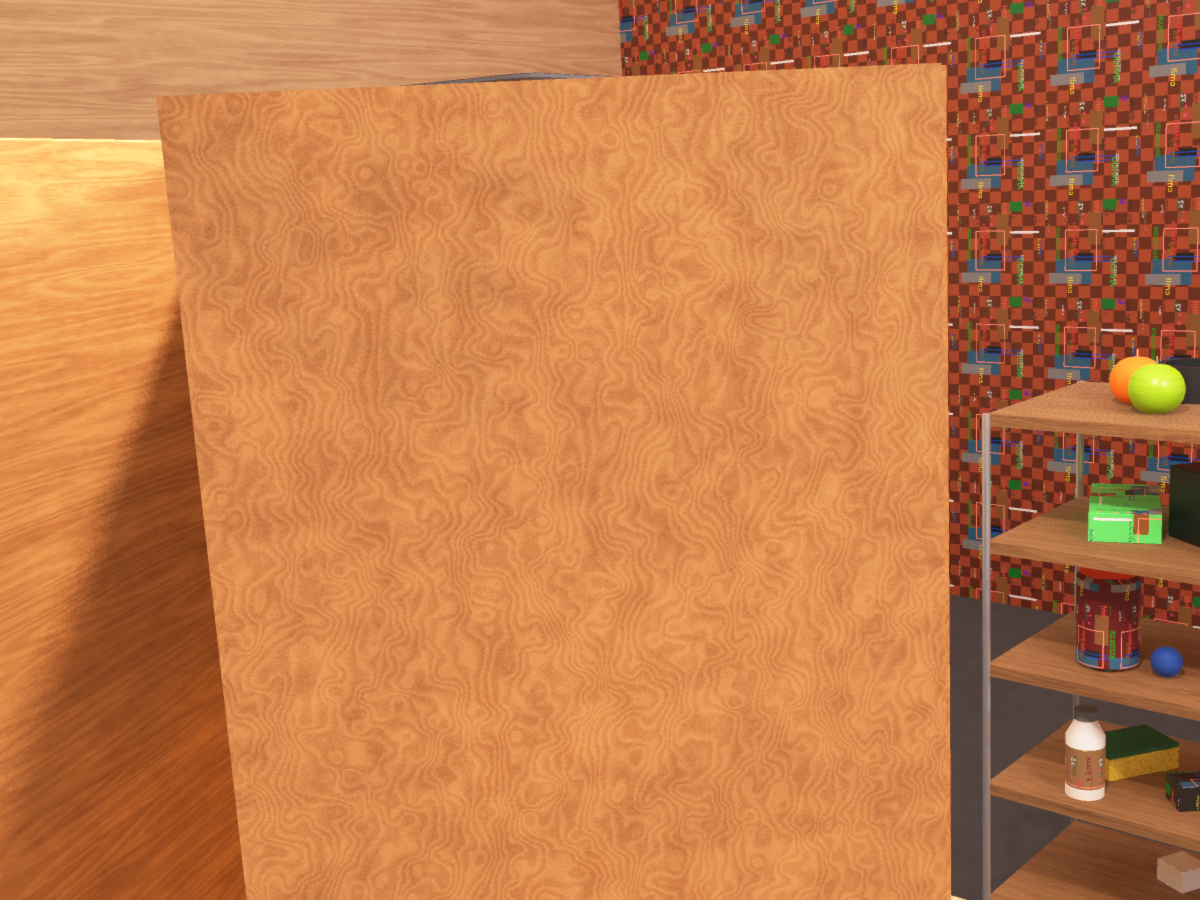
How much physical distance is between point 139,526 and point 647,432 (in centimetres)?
35.3

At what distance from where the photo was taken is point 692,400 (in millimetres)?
471

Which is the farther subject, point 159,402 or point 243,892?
point 243,892

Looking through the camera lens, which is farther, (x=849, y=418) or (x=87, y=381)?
(x=87, y=381)

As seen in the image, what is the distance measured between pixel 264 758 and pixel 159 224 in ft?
1.204

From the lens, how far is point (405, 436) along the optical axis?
45.4 cm

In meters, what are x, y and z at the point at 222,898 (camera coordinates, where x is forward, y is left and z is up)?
(0.792, 0.214, -0.255)

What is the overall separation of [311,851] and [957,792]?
8.005 feet

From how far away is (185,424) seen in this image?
75.6 cm

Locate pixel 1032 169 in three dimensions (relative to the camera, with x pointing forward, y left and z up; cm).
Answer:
(355.7, -110.3, 71.5)

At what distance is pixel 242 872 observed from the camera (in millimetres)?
814

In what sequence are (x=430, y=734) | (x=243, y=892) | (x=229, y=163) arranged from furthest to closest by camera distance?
(x=243, y=892), (x=430, y=734), (x=229, y=163)

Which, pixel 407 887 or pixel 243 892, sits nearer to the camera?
pixel 407 887

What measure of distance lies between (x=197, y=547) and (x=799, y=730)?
15.68 inches

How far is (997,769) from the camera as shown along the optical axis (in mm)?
2810

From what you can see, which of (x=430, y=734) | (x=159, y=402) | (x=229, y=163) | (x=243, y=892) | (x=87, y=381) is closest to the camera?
(x=229, y=163)

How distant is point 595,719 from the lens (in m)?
0.485

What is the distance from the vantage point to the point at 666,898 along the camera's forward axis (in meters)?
0.503

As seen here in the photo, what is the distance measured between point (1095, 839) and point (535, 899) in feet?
6.066

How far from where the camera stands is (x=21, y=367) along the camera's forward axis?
62.4 cm

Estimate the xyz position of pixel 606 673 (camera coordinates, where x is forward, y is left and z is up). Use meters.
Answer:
(0.483, -0.002, -0.077)

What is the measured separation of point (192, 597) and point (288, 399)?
1.161 ft

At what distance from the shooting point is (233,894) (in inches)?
31.63
